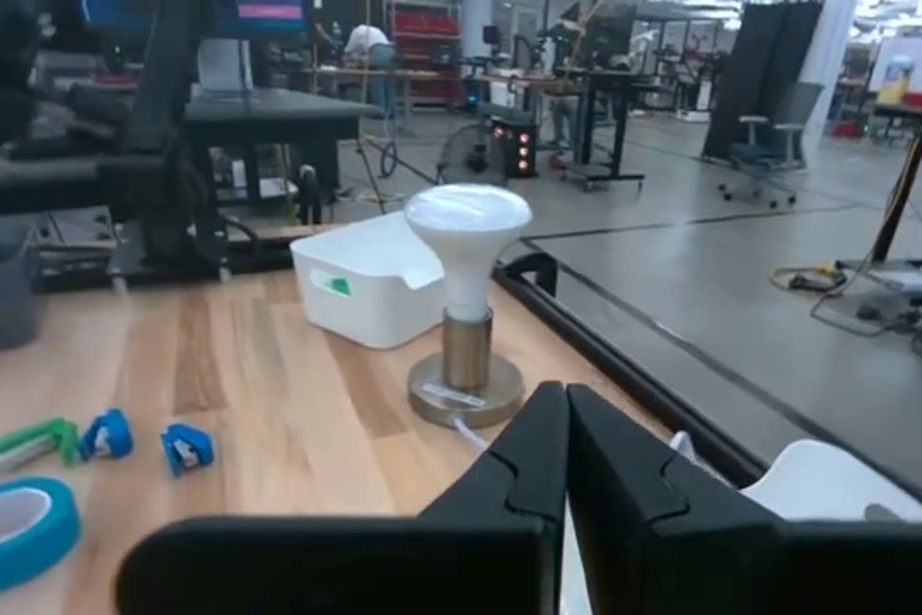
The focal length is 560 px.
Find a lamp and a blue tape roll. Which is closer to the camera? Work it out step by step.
Lamp: at (468, 219), depth ≈ 38.3 cm
Blue tape roll: at (21, 513), depth ≈ 31.4 cm
Depths: 31.4 < 38.3
Closer: blue tape roll
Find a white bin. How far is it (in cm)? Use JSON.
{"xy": [362, 284], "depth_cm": 50.5}
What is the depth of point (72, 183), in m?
0.822
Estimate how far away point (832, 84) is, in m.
4.729
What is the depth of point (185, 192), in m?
0.625
